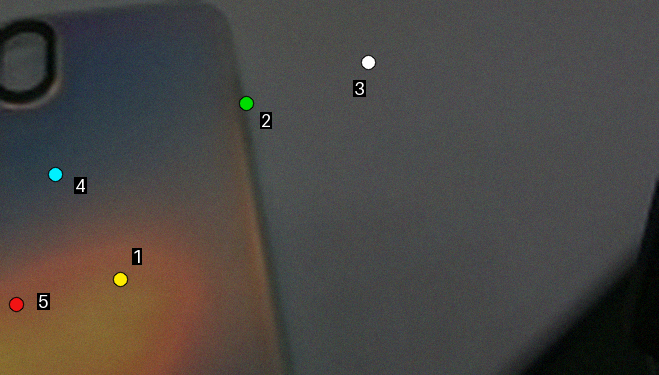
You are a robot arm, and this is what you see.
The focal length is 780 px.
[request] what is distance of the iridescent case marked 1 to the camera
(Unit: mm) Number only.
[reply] 182
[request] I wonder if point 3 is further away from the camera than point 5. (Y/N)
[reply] Y
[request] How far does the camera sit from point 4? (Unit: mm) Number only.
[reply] 194
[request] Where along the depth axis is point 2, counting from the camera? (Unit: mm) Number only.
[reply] 227
